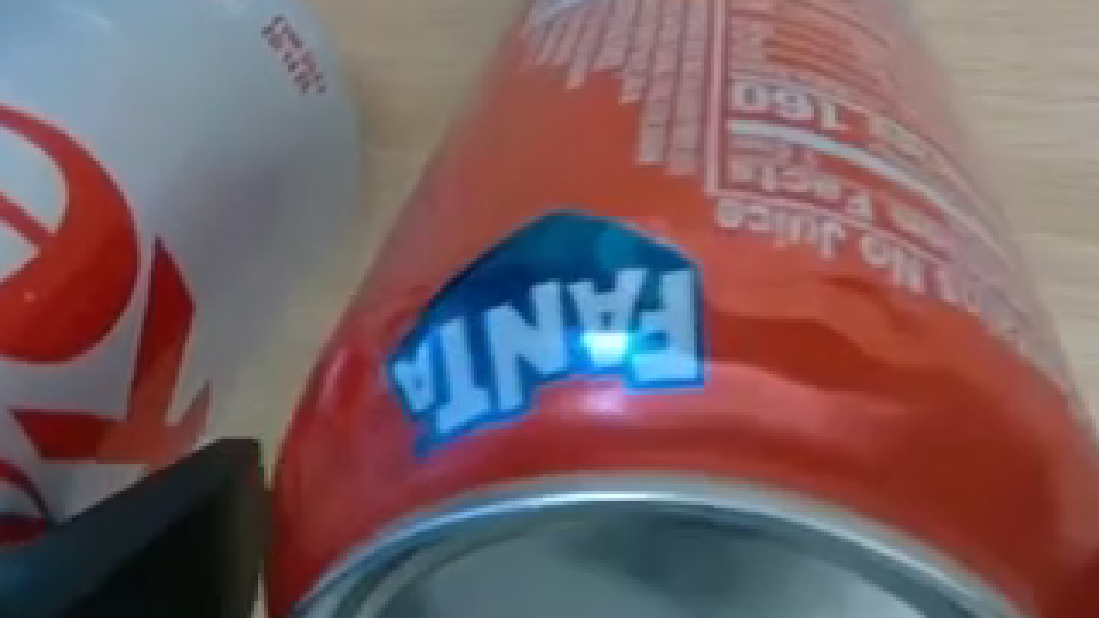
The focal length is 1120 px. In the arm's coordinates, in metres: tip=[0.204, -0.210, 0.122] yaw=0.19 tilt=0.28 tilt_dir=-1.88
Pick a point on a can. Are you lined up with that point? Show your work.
Can: pixel (695, 588)
Spot straight below the gripper: (644, 489)
Gap right in the picture ≈ 0.003 m
Gap up in the picture ≈ 0.028 m, ignoring height (the point only appears below the landing spot because of the viewpoint)
Picture right, in the arm's axes = (cos(yaw), sin(yaw)) = (cos(0.19), sin(0.19)) = (0.982, 0.189)
Picture up, in the arm's axes = (-sin(yaw), cos(yaw)) = (-0.189, 0.982)
Move = gap right × picture right + gap up × picture up = 0.003 × (0.982, 0.189) + 0.028 × (-0.189, 0.982) = (-0.002, 0.028) m
New position = tip + move = (0.204, -0.210) + (-0.002, 0.028) = (0.202, -0.182) m
Distance to move = √((-0.002)² + 0.028²) = 0.028 m
Lined up (within 0.02 m)? 0.028 ≥ 0.02, so no
